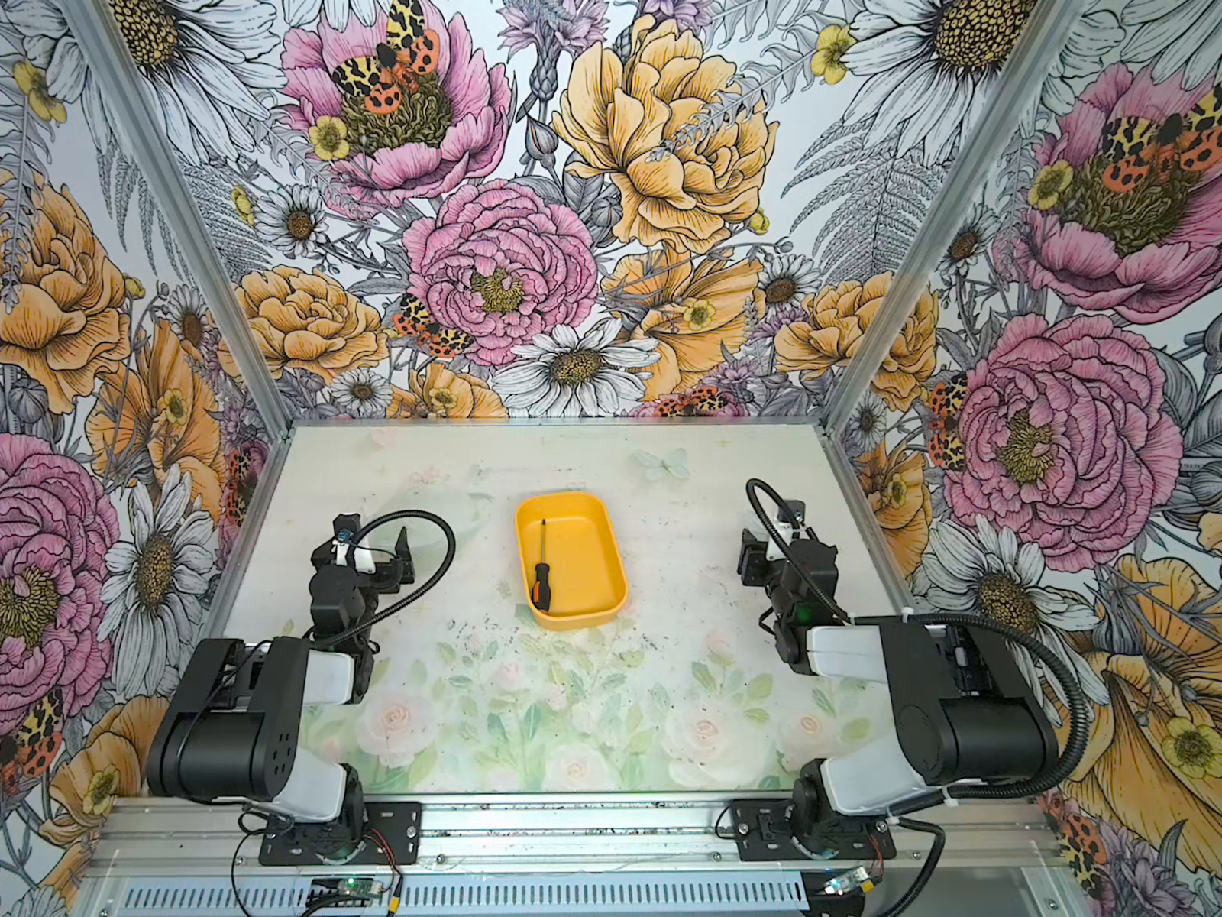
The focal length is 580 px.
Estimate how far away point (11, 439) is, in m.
0.627
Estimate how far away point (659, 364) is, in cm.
117.2
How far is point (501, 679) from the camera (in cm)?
89.1
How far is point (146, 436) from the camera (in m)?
0.842
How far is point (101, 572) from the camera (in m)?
0.757
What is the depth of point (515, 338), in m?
1.120
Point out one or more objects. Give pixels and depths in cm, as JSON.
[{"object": "black orange handled screwdriver", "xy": [541, 598], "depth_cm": 94.5}, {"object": "yellow plastic bin", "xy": [574, 534], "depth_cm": 105.6}]
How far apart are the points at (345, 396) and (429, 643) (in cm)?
58.0
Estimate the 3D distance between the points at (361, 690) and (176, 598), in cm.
41.9
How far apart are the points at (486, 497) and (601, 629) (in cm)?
34.0
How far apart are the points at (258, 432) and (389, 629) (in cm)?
54.6
